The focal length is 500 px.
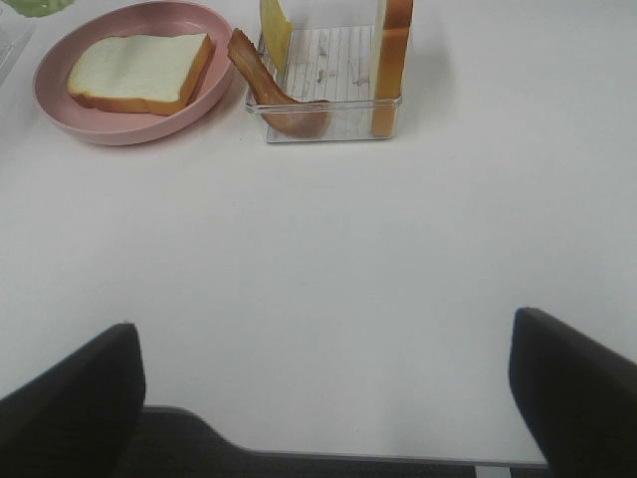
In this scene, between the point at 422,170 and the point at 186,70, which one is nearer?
the point at 422,170

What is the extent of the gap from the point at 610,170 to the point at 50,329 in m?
0.448

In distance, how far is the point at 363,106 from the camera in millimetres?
408

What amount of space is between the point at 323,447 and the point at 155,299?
165 mm

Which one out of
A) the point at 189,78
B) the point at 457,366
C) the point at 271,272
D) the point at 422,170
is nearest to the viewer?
the point at 457,366

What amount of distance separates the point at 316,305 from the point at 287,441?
0.302 ft

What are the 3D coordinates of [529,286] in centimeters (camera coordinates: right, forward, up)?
(14.7, 35.2, -4.6)

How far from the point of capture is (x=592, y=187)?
39.2 cm

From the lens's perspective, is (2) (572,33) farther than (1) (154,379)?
Yes

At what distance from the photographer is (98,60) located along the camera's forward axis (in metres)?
0.510

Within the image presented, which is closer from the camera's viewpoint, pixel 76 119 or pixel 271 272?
pixel 271 272

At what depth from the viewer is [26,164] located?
0.476m

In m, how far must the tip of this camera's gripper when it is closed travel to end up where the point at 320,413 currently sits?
0.219

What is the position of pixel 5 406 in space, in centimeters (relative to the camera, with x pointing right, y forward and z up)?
(-5.2, 8.3, -3.1)

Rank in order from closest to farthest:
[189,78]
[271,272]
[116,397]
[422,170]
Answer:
[116,397] < [271,272] < [422,170] < [189,78]

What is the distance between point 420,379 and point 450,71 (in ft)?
0.996

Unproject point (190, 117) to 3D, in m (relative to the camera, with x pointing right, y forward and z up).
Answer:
(-0.119, 0.465, 0.097)

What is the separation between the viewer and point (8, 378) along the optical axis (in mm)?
354

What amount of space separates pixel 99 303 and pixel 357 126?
0.827 ft

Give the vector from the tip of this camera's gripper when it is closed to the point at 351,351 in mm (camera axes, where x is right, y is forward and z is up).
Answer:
(22, 218, -57)

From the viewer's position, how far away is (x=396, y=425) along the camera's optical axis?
1.018ft

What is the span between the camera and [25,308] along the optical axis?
15.17 inches

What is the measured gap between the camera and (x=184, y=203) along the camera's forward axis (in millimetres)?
428

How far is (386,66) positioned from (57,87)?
348 mm

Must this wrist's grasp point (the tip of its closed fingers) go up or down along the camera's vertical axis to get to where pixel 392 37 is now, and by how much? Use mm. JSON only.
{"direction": "up", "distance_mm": 164}

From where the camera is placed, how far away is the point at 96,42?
556mm

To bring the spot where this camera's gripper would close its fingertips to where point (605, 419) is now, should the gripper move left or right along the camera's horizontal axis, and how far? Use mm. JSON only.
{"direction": "right", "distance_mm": 48}
